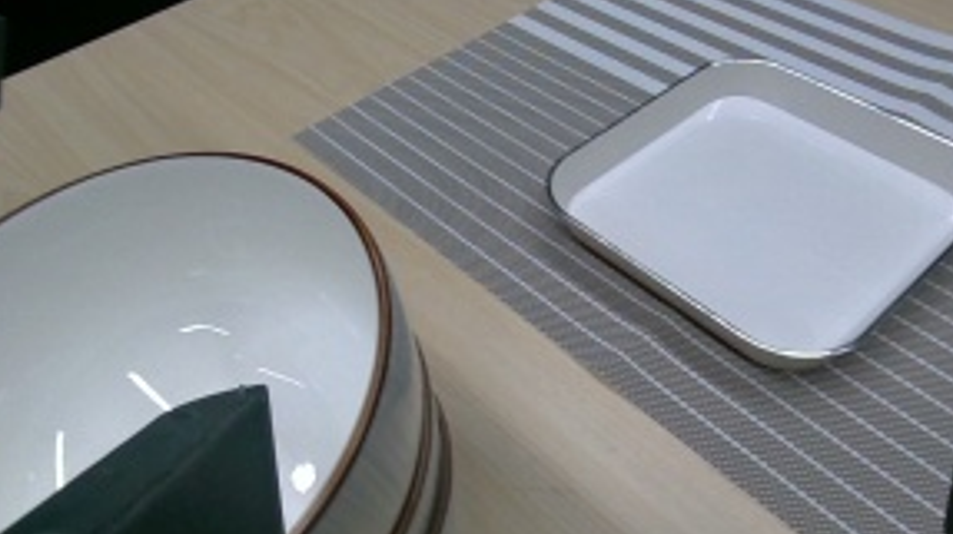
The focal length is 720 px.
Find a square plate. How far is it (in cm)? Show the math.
Pixel: (778, 203)
Edges: (644, 103), (905, 286)
Span in the image = sqrt((905 - 644)^2 + (286 - 103)^2) = 319 px
Physical span ≈ 14.7 cm
Distance = focal length * physical span / span in the image = 720 * 14.7 / 319 = 33.2 cm
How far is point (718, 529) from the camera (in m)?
0.237
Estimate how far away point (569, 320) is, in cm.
29.3
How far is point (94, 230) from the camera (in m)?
0.173
